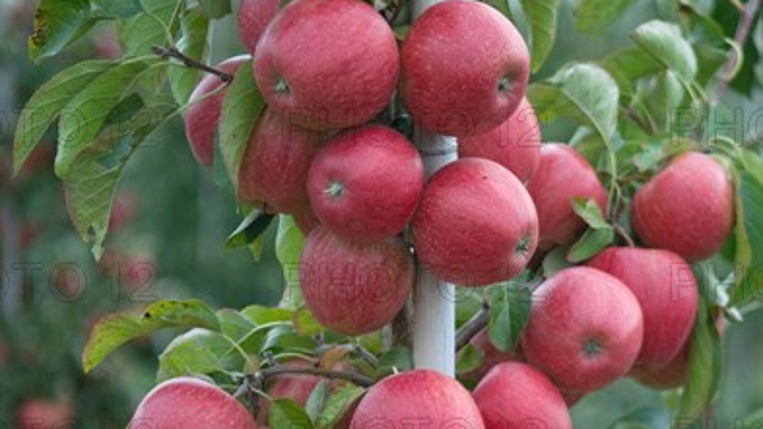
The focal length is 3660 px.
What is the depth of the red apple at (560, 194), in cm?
204.7
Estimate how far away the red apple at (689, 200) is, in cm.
206.2
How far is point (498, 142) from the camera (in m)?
1.988
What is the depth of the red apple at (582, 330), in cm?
197.9
